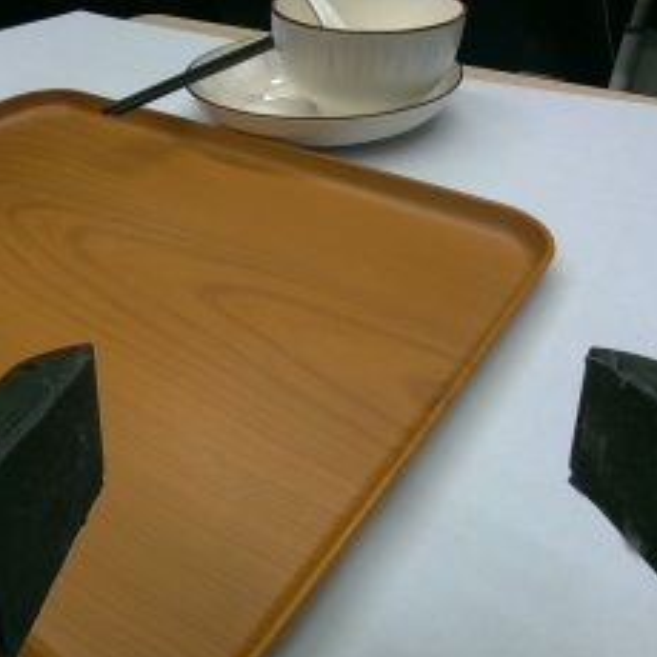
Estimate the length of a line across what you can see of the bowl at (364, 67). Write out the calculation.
Real size ≈ 10.1 cm
Edges: (281, 55), (455, 55)
Apparent size = 455 - 281 = 174 px
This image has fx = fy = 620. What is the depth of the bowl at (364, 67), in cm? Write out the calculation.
Distance = focal length * real size / apparent size = 620 * 10.1 / 174 = 36.0 cm
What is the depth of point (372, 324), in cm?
25.0
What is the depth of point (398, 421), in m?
0.211
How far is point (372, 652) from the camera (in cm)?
15.5
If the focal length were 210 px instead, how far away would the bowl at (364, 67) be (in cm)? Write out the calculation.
Distance = focal length * real size / apparent size = 210 * 10.1 / 174 = 12.2 cm
